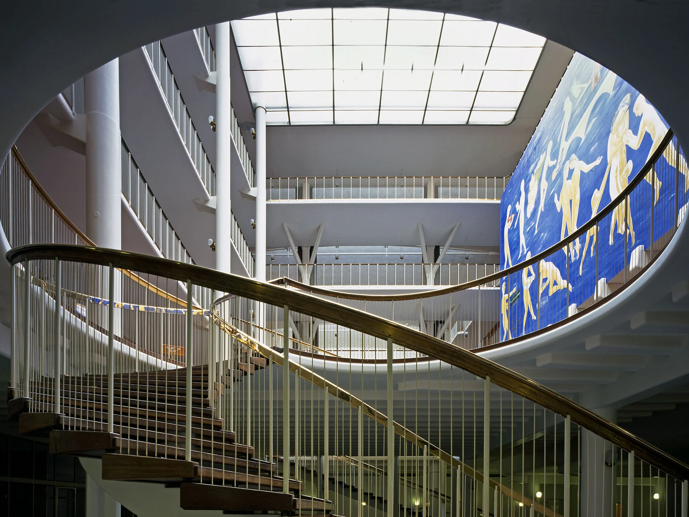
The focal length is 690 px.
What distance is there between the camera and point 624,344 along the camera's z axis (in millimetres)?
6506

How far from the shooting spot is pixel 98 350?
5.69 meters

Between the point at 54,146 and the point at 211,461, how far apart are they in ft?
19.4

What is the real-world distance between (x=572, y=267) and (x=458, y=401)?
2494mm

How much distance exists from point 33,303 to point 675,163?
194 inches

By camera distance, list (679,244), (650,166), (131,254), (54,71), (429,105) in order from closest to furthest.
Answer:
(54,71)
(131,254)
(679,244)
(650,166)
(429,105)

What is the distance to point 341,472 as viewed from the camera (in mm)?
12283

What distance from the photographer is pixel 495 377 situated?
3547 mm

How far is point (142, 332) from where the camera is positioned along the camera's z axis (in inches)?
392

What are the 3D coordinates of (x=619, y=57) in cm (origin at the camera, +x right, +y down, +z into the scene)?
(119, -87, 296)

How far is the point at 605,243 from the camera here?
8374 mm

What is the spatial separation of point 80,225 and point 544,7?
1006 cm

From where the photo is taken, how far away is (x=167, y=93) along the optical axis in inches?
472

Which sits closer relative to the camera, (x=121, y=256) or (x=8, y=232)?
(x=121, y=256)

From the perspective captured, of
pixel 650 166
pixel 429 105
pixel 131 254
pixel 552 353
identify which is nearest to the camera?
pixel 131 254

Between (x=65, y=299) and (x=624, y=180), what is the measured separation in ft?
21.7

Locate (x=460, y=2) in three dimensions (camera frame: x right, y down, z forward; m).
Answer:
(0.47, -1.04, 2.80)

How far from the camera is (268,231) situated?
62.6 ft

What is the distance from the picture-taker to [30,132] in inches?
356

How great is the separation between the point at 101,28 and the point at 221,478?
2.34m

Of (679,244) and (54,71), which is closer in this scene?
(54,71)

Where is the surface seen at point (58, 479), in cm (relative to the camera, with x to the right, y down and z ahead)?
(-505, 390, 1221)

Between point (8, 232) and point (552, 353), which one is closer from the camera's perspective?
point (8, 232)
